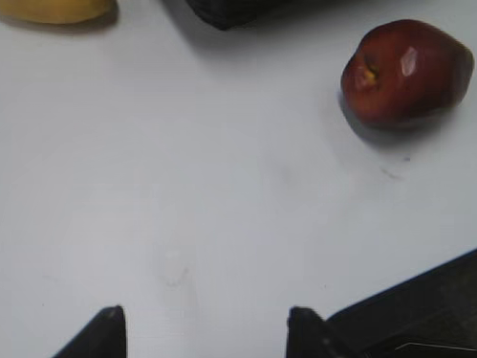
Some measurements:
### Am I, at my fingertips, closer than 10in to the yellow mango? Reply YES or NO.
NO.

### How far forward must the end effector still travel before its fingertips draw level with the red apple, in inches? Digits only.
8.4

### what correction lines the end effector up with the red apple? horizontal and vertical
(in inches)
right 5.2, up 1.9

